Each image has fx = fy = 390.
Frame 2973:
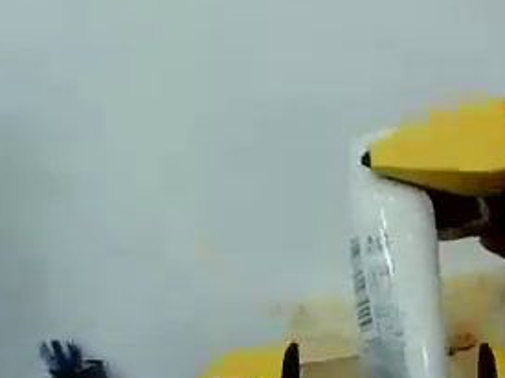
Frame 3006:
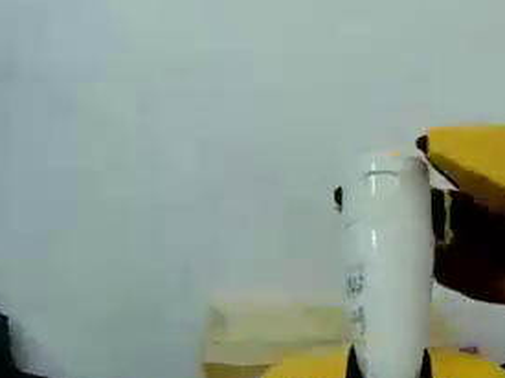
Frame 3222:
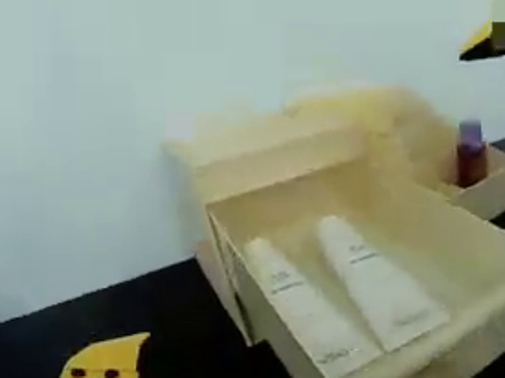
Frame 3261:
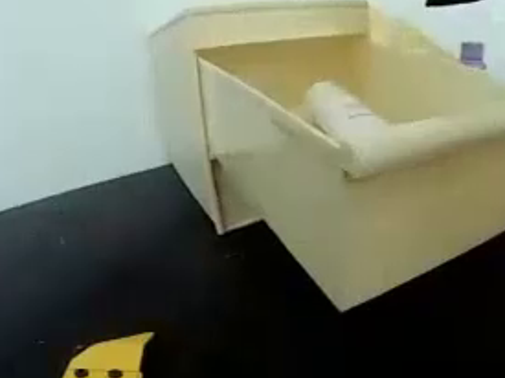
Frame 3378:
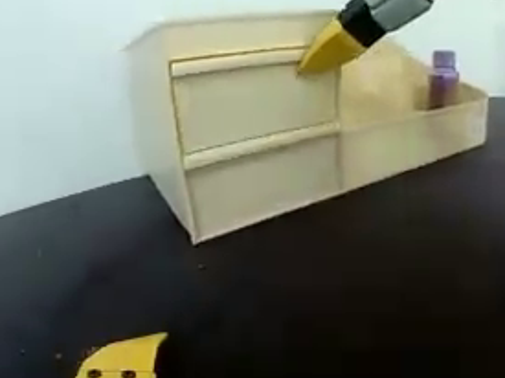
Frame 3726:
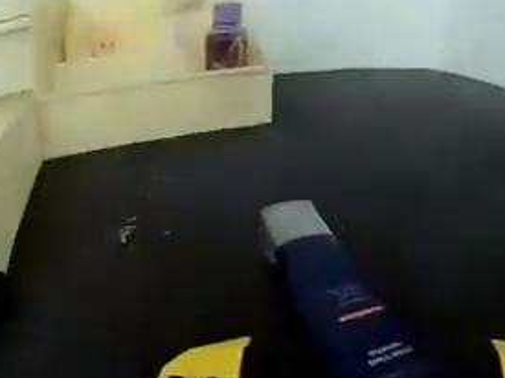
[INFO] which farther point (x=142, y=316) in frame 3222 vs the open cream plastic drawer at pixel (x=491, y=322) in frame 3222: point (x=142, y=316) in frame 3222
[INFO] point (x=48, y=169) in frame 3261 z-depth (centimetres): 39.9
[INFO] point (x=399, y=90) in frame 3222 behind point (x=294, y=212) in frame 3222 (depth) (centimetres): 24.4
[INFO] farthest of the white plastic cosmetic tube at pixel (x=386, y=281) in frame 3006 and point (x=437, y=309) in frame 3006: point (x=437, y=309) in frame 3006
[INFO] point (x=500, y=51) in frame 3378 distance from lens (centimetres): 66.8
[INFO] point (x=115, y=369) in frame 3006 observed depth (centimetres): 52.9
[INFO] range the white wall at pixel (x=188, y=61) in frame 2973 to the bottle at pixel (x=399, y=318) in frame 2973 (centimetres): 60.9
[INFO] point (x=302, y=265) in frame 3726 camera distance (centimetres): 13.8
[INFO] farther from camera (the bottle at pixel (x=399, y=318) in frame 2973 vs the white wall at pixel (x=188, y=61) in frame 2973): white wall
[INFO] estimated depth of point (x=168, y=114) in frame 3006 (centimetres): 59.0
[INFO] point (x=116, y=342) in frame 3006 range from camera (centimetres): 53.6
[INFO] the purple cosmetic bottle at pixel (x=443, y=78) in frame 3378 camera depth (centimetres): 37.2
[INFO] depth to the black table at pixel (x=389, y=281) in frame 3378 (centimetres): 19.2
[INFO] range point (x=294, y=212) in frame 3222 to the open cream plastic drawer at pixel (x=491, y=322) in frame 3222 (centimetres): 16.9
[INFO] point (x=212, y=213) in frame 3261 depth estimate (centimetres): 27.7
